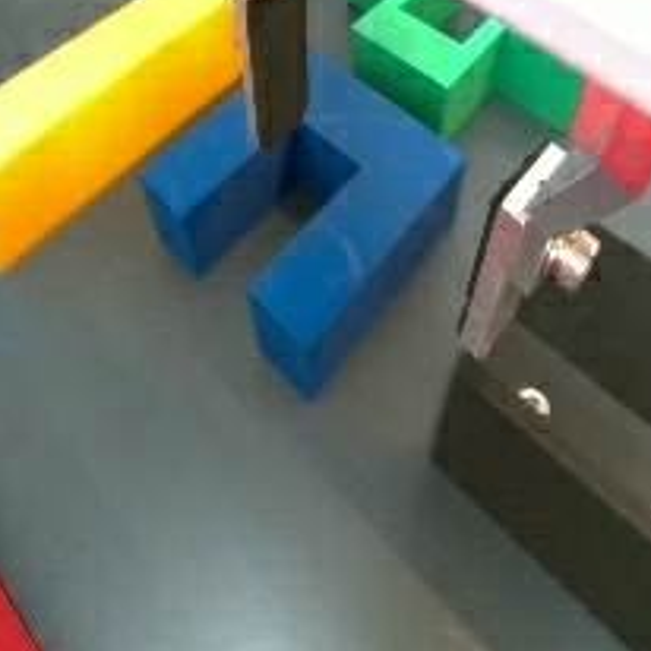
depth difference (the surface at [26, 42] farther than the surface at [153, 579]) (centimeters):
11.2
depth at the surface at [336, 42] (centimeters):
30.1
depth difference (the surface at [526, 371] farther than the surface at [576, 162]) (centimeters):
8.9
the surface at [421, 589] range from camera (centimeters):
16.4
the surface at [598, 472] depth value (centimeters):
12.8
